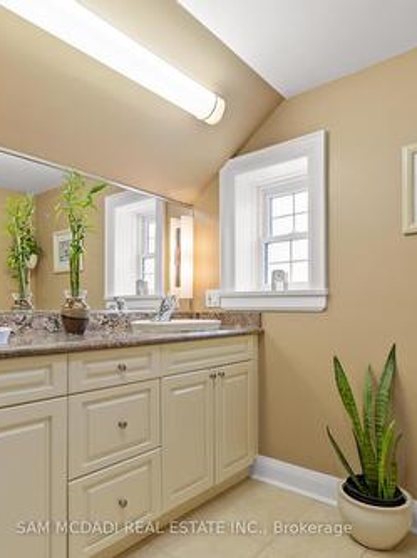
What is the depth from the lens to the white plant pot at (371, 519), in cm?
152.0
